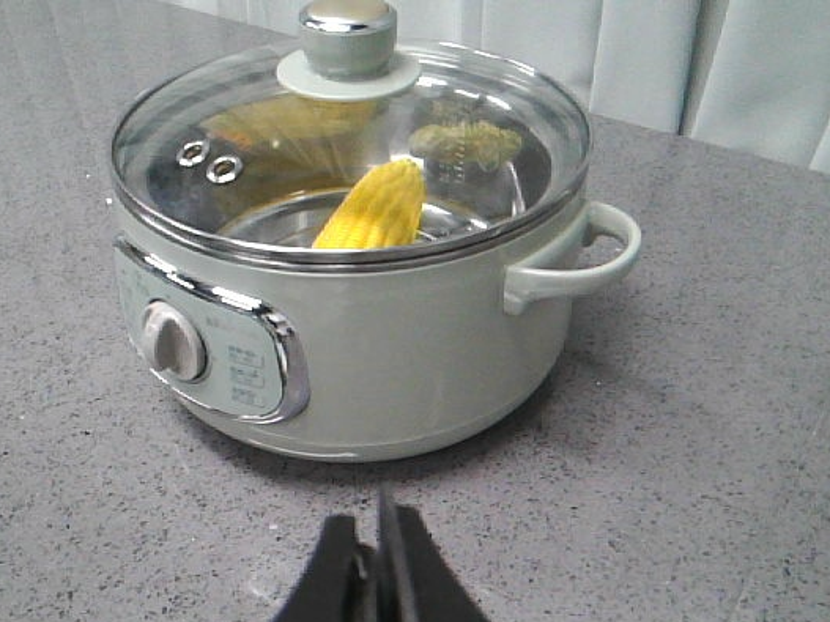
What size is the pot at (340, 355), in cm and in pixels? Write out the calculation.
Actual span ≈ 24.4 cm
Opposite edges: (142, 354), (585, 115)
Span in the image = √((585 − 142)² + (354 − 115)²) = 503 px
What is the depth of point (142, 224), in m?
0.35
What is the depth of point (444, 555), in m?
0.37
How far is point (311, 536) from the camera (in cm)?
37.6
